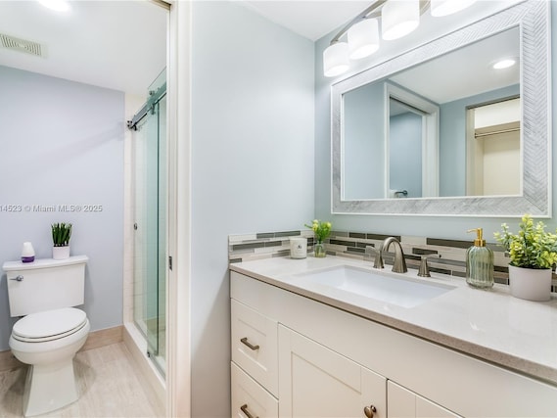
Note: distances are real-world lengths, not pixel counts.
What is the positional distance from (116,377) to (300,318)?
1.69m

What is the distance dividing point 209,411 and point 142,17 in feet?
6.49

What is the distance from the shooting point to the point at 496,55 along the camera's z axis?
1.01 metres

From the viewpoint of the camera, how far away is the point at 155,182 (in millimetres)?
1999

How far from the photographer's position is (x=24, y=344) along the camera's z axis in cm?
163

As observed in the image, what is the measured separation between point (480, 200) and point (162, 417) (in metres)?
1.90

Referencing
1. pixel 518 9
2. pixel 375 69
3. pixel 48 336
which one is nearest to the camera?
pixel 518 9

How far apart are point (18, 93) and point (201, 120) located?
170cm

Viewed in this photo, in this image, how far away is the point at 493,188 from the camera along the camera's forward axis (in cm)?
101

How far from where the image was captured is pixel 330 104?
1645 millimetres

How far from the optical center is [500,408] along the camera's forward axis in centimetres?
54

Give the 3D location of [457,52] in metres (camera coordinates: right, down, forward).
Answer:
(0.71, -0.62, 1.11)

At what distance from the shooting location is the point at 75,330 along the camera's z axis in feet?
5.79

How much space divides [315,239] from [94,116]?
2.01 metres

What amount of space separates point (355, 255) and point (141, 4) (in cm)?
162

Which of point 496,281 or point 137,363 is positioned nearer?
point 496,281

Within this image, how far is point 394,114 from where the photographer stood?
4.40 feet

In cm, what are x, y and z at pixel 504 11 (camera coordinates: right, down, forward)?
(79, -69, 98)

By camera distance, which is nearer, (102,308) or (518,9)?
(518,9)

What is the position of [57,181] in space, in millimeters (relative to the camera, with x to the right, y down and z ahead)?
(-1632, -202, 2198)

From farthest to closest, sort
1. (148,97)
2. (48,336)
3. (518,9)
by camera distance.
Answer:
(148,97) → (48,336) → (518,9)

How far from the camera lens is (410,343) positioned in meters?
0.67

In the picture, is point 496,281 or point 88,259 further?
point 88,259
